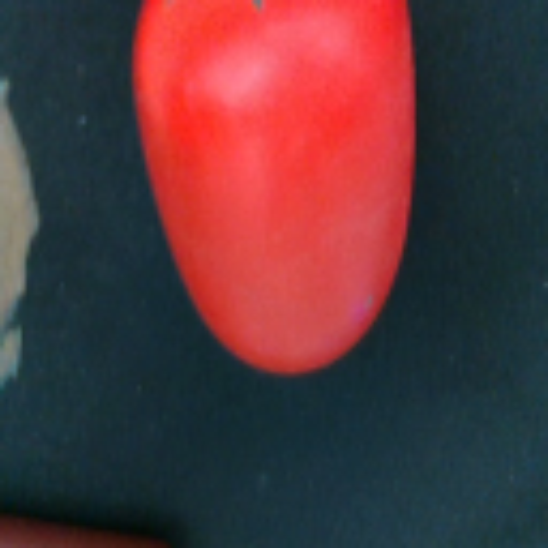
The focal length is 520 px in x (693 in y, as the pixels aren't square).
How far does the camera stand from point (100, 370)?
0.491 feet

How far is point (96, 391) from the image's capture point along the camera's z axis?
0.15 m

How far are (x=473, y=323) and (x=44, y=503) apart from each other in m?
0.14

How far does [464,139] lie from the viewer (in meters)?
0.12

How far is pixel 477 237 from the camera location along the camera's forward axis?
0.436ft

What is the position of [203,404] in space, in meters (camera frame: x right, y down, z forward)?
(-0.020, 0.027, 0.152)

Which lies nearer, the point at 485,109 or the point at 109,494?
the point at 485,109

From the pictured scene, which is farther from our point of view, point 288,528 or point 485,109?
point 288,528

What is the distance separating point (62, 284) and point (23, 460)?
0.170 feet

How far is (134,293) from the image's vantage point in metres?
0.14

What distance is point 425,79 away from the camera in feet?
0.39

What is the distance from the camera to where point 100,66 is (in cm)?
11.8

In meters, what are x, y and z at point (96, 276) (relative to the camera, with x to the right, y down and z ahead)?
(-0.047, -0.001, 0.138)

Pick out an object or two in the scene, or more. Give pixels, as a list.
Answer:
- tomato [276, 173]

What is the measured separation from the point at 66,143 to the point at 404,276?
8.8 cm

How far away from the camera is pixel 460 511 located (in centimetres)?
16.7

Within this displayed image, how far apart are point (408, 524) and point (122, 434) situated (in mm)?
93
